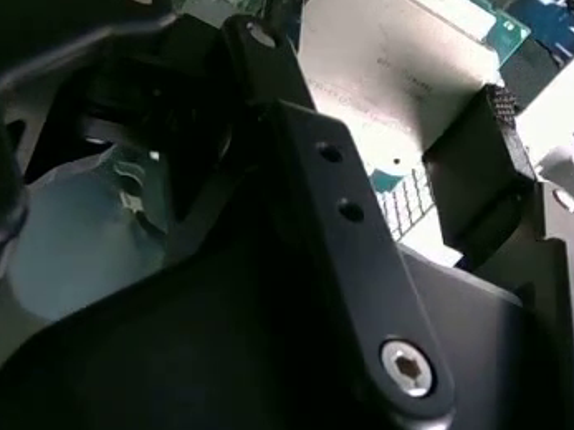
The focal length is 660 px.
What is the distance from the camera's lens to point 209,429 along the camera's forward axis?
6.4cm

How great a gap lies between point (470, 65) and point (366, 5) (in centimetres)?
2.8

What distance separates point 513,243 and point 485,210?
0.016 metres

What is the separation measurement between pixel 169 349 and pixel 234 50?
5.7cm

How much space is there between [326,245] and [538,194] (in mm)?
65

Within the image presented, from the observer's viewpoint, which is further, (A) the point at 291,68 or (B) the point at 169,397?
(A) the point at 291,68

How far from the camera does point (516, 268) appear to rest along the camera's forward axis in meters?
0.112

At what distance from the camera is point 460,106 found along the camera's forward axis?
153mm

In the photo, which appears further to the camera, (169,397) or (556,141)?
(556,141)

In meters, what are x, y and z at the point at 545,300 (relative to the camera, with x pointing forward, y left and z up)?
(0.099, -0.040, -0.013)

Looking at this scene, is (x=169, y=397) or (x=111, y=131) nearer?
(x=169, y=397)

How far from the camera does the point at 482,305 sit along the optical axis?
0.095 metres

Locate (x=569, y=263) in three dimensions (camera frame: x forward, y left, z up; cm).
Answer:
(10.2, -4.5, -0.8)

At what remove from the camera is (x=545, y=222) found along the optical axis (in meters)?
0.114

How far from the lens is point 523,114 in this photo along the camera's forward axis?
0.576 feet

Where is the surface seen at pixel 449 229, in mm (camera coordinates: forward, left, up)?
(144, -36, -3)

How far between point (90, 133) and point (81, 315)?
5.1cm

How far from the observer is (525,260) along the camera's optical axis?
0.367ft

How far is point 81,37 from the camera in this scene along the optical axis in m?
0.094

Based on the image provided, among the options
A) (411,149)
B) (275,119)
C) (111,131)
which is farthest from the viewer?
(411,149)

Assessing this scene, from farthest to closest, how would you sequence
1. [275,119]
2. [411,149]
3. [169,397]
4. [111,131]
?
[411,149] → [111,131] → [275,119] → [169,397]

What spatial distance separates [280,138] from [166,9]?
1.44 inches

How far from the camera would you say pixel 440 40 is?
0.148m
